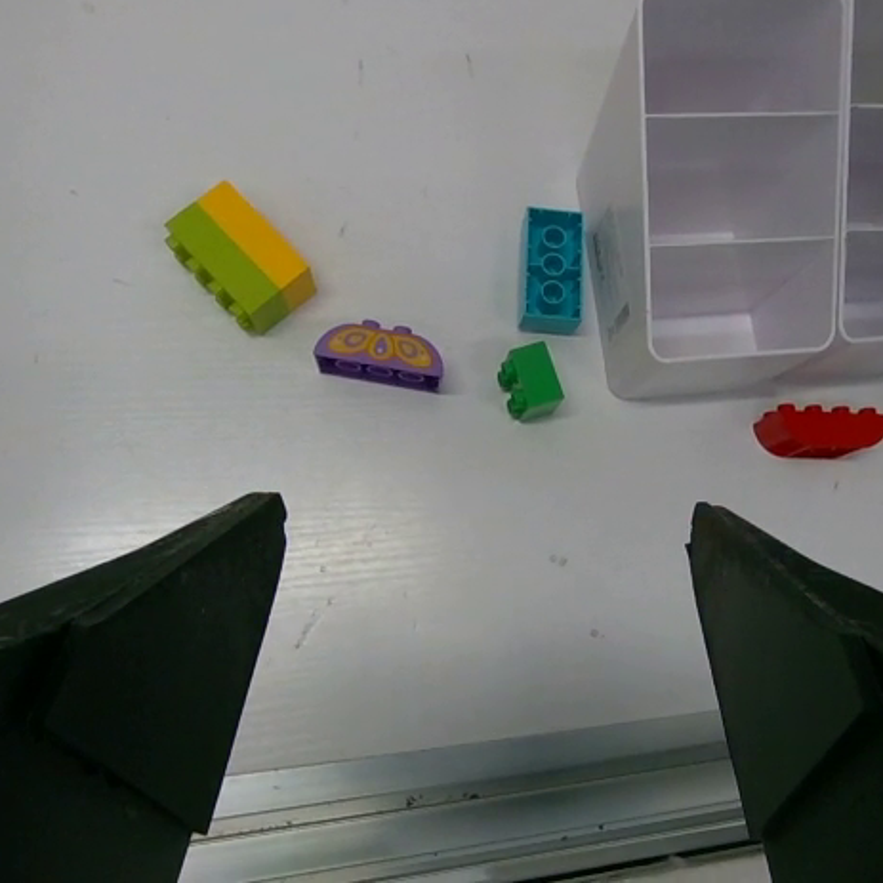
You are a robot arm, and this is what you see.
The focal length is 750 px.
[request] Viewing this image upside down (turned, not mirrored), which side of the small green brick at column 527, row 376 is the purple brick at column 363, row 349 on, right or left?
[reply] Right
[request] A person faces the camera. To push the red lego at column 790, row 433 toward the purple brick at column 363, row 349, which way should they slide it, their left or right?
[reply] Right
[request] From the point of view of a person staring straight into this camera, is the red lego at column 790, row 433 toward their left or right?
[reply] Left
